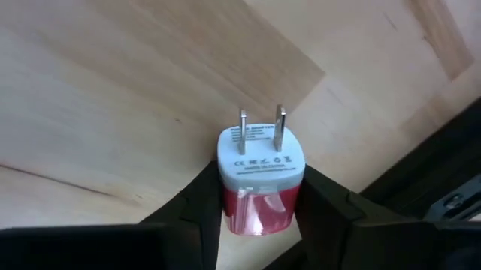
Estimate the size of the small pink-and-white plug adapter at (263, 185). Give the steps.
Real size: about 4.2 cm
Opposite edges: (256, 123), (270, 233)
Apparent size = sqrt((270 - 256)^2 + (233 - 123)^2) = 111 px
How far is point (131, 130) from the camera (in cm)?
8.9
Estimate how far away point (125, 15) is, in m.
0.067
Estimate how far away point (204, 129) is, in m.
0.095
